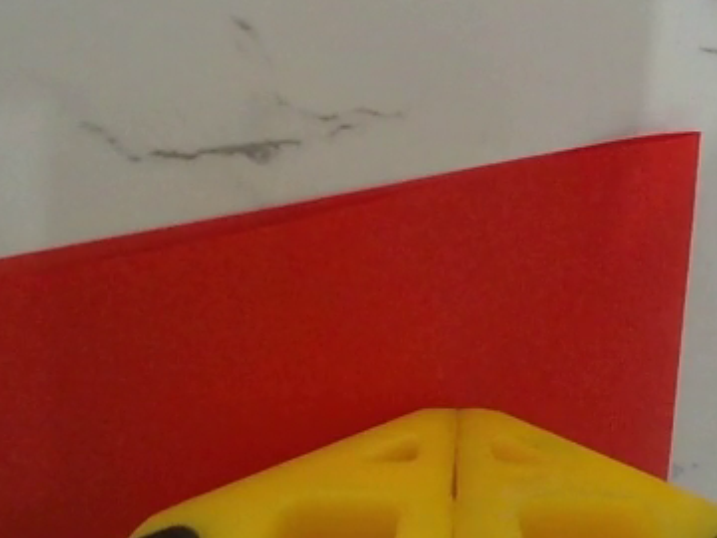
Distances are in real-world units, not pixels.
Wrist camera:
Operator: Now find how far the point at (381,363) is from the point at (178,172). Tell me briefly.
Robot: Close to 3.1cm.
Operator: What depth does the camera see the point at (120,403) at? Tell me briefly.
Robot: Approximately 7.3cm.
Operator: In this picture, how far from the camera is the point at (381,363)? Tell me briefly.
Robot: Somewhere near 8.5cm.
Operator: Depth estimate for the point at (112,208), please. Tell me briefly.
Robot: 6.6cm or so.
Operator: Distance from camera to the point at (347,411): does it exceed 10cm? Return a boolean.
Robot: False
Operator: Tell me how far into the scene the point at (178,172) sits, measured from the camera. Tell me briefly.
Robot: The camera is 6.8cm from the point at (178,172).
Operator: So how far away from us is the point at (393,60) in this picture? Tell me briefly.
Robot: 7.3cm or so.
